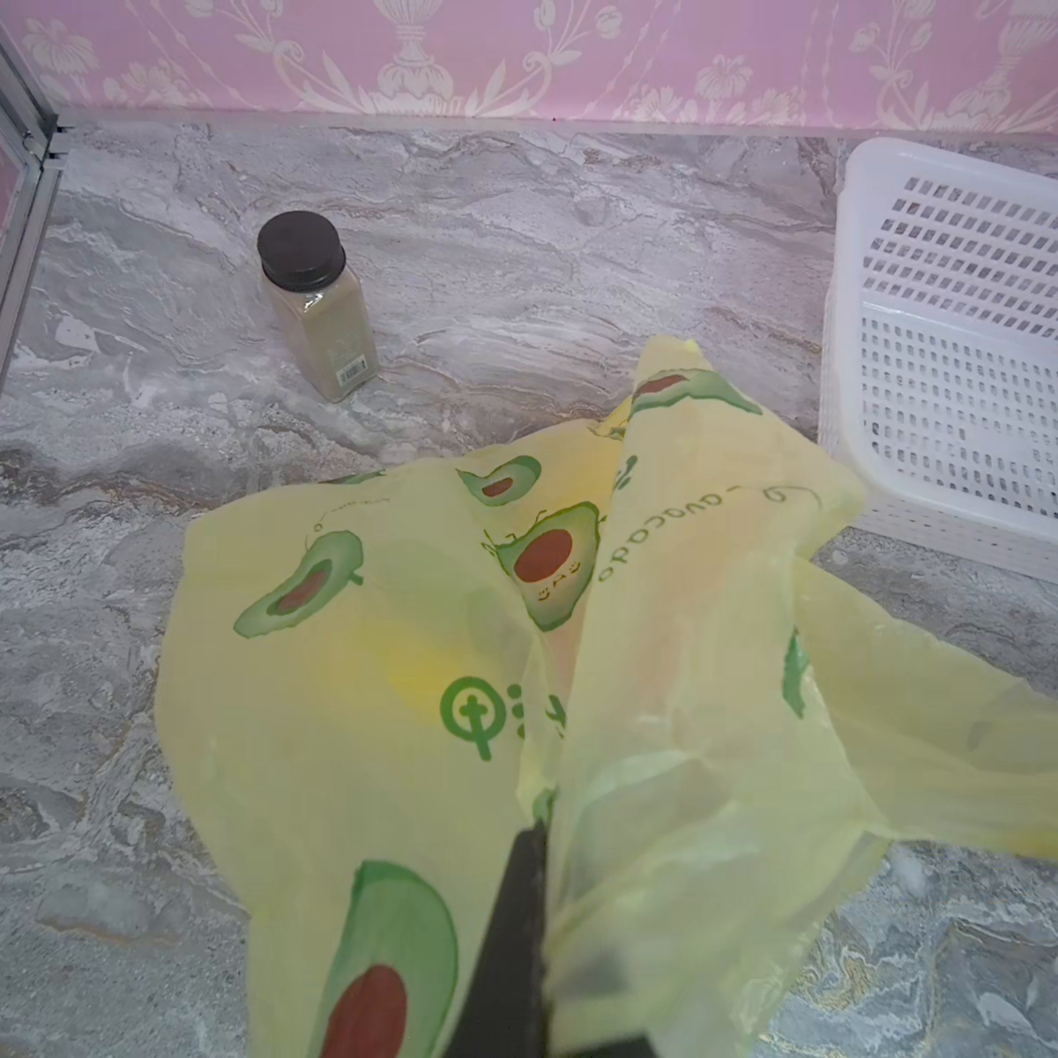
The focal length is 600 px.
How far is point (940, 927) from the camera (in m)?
0.319
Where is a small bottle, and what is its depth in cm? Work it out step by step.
Location: (312, 284)
Edges: (279, 317), (360, 290)
Span in the image = √((360 - 279)² + (317 - 290)²) = 85 px
Real span ≈ 4.7 cm
Depth = focal length · real span / span in the image = 600 · 4.7 / 85 = 33.2 cm
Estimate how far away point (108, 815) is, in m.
0.299
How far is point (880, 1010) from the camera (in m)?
0.301
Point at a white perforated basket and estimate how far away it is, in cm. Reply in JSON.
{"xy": [1017, 288], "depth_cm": 45.6}
